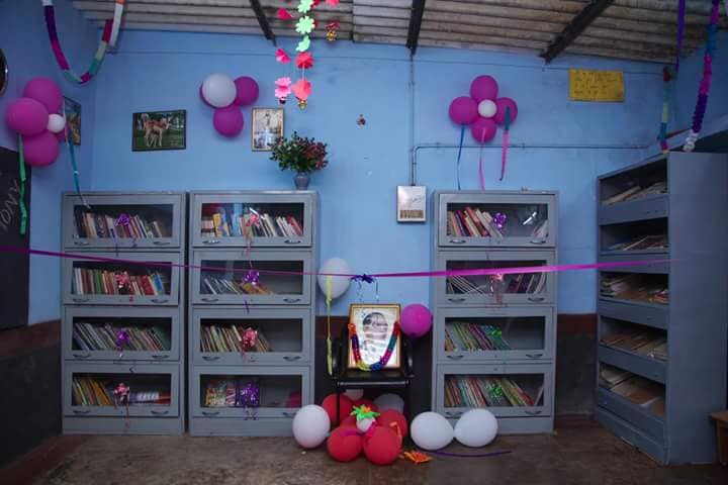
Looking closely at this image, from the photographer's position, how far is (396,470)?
115 inches

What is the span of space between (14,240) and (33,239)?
209 mm

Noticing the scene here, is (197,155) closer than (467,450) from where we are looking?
No

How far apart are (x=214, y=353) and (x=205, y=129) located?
1771 millimetres

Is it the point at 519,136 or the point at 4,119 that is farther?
the point at 519,136

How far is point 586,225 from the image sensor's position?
3.86m

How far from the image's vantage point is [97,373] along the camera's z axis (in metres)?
3.47

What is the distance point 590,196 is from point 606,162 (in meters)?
0.31

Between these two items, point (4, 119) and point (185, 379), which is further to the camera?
point (185, 379)

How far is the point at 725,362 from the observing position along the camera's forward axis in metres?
2.99

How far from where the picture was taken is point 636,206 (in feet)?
10.9

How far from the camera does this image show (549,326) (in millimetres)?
3467

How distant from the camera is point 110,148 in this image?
3793 millimetres

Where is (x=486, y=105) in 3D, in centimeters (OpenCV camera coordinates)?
(96, -107, 366)

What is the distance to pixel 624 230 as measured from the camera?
12.6 feet

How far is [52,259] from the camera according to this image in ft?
11.0

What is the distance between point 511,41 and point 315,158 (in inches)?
71.6

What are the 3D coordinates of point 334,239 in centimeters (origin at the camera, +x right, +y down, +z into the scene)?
(-24, -2, 378)

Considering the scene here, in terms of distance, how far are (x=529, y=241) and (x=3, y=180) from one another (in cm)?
350

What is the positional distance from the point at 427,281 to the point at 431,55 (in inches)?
72.9

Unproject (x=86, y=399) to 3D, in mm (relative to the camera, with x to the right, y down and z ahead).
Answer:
(-2027, 1149, 3436)
